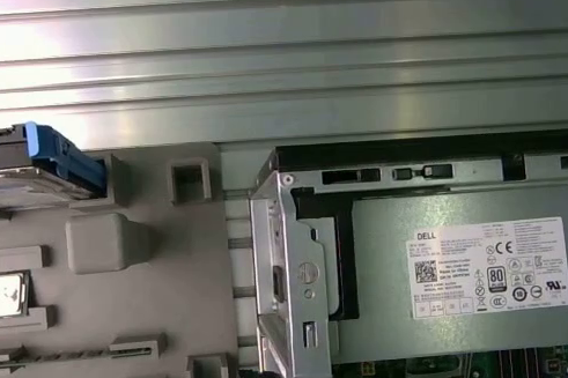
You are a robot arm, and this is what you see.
Measured across, the white sticker at (507, 266) comes to 4.2 cm.
Judging from the image, the white sticker at (507, 266) is about 7.6 cm long.
The camera is separated from the white sticker at (507, 266) by 21.6 cm.
